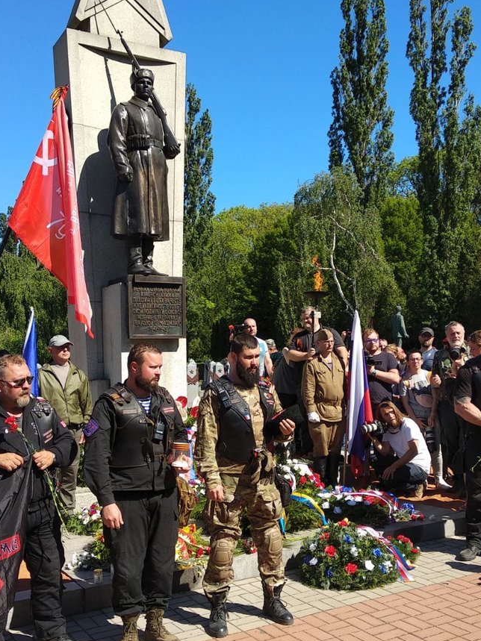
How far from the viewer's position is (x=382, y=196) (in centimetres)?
3753

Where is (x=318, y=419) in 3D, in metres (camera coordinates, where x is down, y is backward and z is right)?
(1.13, -8.52, 0.90)

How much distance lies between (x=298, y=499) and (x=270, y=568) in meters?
2.06

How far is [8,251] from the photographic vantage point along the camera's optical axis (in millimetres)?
35791

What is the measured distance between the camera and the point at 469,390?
692cm

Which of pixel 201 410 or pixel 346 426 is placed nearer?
pixel 201 410

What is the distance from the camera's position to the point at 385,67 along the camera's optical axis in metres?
37.4

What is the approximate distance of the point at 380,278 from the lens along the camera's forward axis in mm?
36509

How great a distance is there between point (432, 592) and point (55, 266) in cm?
432

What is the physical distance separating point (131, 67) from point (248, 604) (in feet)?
20.9

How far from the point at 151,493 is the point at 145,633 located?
1.04 metres

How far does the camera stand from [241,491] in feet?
17.6

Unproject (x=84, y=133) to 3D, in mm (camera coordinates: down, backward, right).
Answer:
(-2137, -8772, -1791)

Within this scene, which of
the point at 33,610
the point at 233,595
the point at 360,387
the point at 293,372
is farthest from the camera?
the point at 293,372

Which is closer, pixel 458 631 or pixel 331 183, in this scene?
pixel 458 631

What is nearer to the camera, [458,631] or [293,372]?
[458,631]

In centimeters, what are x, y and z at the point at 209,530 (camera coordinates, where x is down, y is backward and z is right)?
(151, -533, -22)

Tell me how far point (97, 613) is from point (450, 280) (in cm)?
3177

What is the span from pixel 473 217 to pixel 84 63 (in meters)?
42.7

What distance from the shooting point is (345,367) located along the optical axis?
349 inches

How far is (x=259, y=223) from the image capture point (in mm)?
66678

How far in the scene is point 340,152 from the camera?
1487 inches

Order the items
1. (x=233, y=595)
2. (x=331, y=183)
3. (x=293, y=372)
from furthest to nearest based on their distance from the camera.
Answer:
1. (x=331, y=183)
2. (x=293, y=372)
3. (x=233, y=595)
